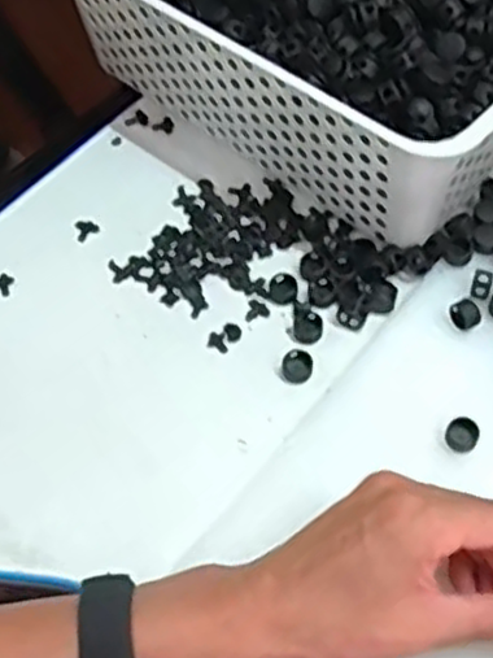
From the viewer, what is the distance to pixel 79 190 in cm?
57.0

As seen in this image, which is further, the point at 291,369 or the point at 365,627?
the point at 291,369

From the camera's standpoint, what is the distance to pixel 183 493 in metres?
0.467

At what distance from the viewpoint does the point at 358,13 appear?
0.483 meters

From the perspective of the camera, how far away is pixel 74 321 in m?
0.526

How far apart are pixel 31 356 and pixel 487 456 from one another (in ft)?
0.850

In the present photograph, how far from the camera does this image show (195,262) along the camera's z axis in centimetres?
53.7

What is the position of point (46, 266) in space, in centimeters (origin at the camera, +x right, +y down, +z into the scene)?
(-12.0, -3.8, 54.4)

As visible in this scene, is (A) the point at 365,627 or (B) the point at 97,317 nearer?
(A) the point at 365,627

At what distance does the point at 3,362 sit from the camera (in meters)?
0.514

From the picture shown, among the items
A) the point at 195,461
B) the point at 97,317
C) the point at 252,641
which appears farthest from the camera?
the point at 97,317

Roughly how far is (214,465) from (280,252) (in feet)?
0.459

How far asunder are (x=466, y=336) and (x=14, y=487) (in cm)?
25.6

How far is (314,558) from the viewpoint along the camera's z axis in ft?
1.234

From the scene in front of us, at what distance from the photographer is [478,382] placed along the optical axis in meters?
0.477

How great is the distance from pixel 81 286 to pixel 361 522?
0.799ft

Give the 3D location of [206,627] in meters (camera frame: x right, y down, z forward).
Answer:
(-0.016, 0.123, 0.372)

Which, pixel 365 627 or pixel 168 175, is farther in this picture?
pixel 168 175

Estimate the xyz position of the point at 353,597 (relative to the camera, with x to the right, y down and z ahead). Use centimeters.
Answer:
(4.4, 11.0, 36.5)

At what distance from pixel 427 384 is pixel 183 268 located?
161 mm

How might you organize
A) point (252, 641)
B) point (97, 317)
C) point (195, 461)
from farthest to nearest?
point (97, 317), point (195, 461), point (252, 641)

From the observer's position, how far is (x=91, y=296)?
53.2cm

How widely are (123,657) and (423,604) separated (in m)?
0.124
